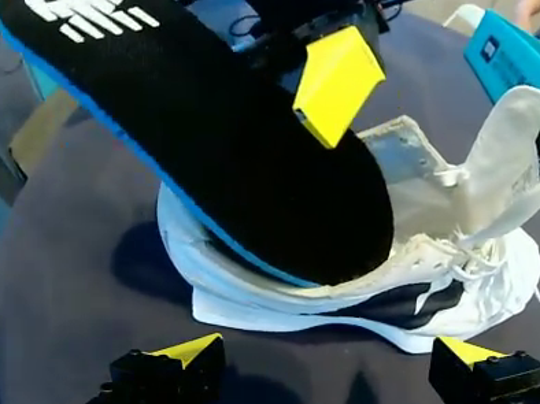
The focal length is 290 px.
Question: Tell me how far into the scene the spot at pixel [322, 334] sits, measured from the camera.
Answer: 18.2 centimetres

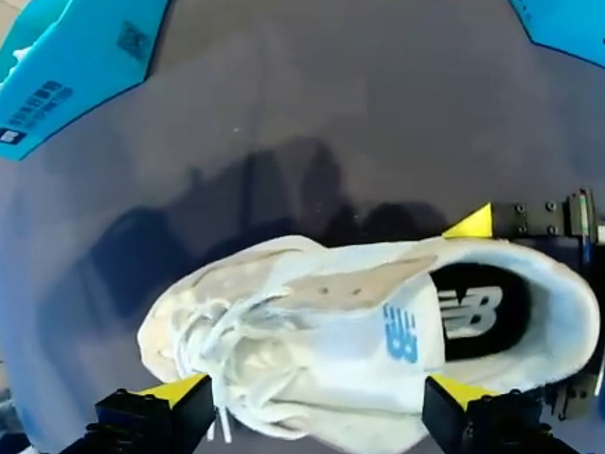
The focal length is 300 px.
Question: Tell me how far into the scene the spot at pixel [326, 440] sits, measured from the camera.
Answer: 9.8 centimetres

